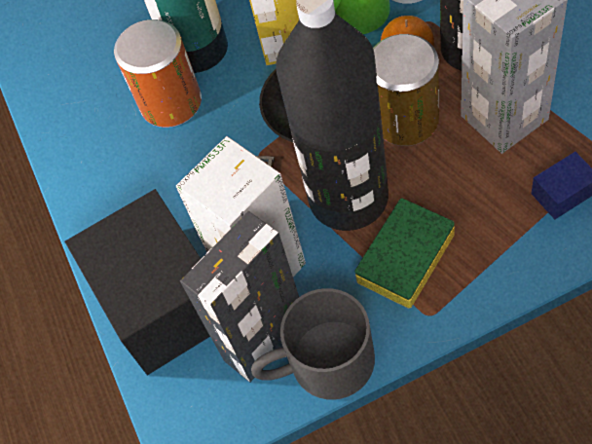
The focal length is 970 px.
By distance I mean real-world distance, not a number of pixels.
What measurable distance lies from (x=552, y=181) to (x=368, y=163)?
20.3 cm

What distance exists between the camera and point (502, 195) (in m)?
1.033

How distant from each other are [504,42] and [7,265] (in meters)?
1.429

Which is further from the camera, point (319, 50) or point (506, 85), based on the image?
point (506, 85)

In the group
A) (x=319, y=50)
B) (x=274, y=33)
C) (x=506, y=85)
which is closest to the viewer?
(x=319, y=50)

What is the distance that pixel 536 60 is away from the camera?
37.40 inches

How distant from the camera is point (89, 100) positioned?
1.171 meters

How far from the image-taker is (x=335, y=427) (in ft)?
5.883

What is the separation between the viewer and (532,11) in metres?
0.899

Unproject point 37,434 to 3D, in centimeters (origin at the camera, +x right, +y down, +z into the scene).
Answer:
(-49.0, 40.4, 186.7)

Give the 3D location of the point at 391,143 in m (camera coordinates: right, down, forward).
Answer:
(0.107, -0.087, 1.078)

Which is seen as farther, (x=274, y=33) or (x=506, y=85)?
(x=274, y=33)

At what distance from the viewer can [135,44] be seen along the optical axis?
1059 millimetres

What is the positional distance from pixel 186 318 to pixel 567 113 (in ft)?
1.568

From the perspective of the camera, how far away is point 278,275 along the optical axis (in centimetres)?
87.9

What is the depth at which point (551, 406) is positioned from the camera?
1.757 m

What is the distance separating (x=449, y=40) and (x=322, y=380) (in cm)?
42.4
